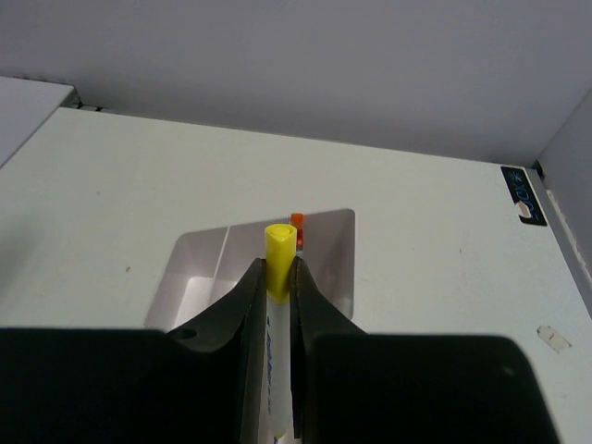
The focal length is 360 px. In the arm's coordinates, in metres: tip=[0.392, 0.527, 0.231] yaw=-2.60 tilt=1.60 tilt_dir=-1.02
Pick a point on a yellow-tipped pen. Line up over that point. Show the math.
Yellow-tipped pen: at (279, 245)
Spot straight below the gripper: (280, 267)
Gap right in the picture ≈ -0.002 m
Gap up in the picture ≈ 0.000 m
Picture right, in the arm's axes = (cos(yaw), sin(yaw)) = (cos(-2.60), sin(-2.60)) = (-0.857, -0.516)
Picture up, in the arm's axes = (-sin(yaw), cos(yaw)) = (0.516, -0.857)
Move = gap right × picture right + gap up × picture up = -0.002 × (-0.857, -0.516) + 0.000 × (0.516, -0.857) = (0.002, 0.001) m
Target = tip + move = (0.392, 0.527) + (0.002, 0.001) = (0.394, 0.528) m
Length of the move = √(0.002² + 0.001²) = 0.002 m
Lined up already (within 0.02 m)? 0.002 < 0.02, so yes
